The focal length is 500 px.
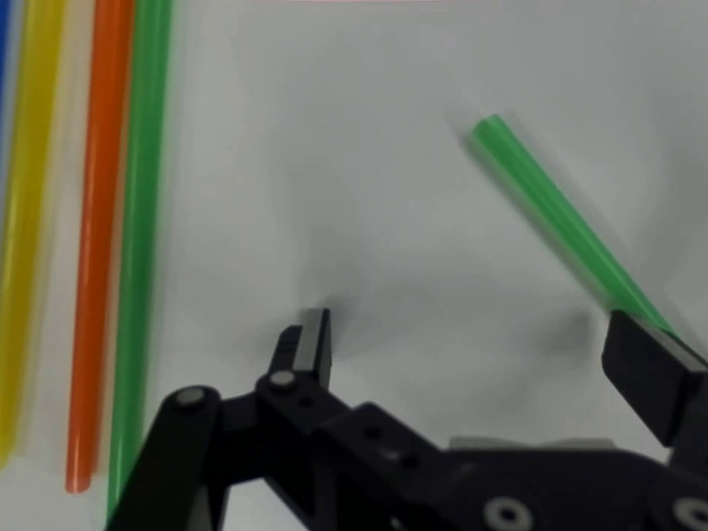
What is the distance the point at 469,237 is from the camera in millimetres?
148

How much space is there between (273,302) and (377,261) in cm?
3.4

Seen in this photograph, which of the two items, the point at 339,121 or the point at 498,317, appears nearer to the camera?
the point at 339,121

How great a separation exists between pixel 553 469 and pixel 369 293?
0.08 meters

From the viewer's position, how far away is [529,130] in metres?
0.14

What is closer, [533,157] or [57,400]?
[533,157]

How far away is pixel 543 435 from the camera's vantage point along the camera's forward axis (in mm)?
177

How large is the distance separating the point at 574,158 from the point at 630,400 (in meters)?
0.07

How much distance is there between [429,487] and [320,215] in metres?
0.09

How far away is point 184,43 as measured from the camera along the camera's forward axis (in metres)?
0.13

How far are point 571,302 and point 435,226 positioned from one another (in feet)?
0.17

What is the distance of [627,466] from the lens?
8.2 centimetres

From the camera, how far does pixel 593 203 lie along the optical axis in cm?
14.6

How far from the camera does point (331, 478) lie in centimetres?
9.2

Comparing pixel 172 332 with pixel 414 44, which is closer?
pixel 414 44

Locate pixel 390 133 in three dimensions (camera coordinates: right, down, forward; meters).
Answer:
(0.010, -0.036, 0.136)

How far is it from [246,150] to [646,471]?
0.374ft

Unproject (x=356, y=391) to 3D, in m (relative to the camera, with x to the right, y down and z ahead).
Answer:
(0.001, 0.041, 0.166)

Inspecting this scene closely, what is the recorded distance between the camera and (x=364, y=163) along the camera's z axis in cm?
13.9

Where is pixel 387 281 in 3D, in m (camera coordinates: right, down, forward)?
(0.010, 0.005, 0.152)

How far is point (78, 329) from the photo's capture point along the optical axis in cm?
14.9
